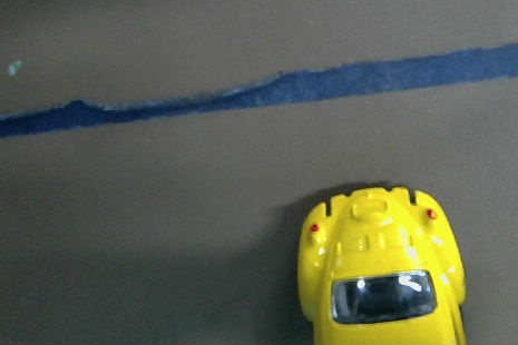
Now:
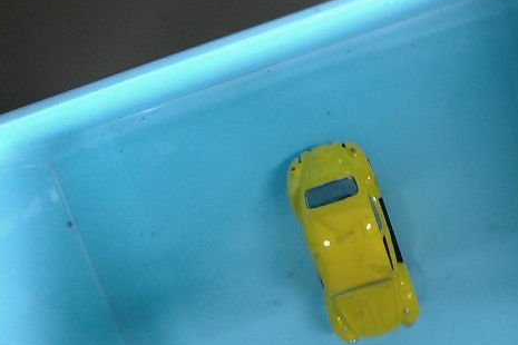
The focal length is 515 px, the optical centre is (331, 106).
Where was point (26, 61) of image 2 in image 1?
out of view
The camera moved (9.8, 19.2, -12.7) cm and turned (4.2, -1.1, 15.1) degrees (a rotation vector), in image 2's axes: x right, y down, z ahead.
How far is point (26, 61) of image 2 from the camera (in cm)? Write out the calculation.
In image 1: out of view, so can't triangulate
Estimated depth: about 29.8 cm
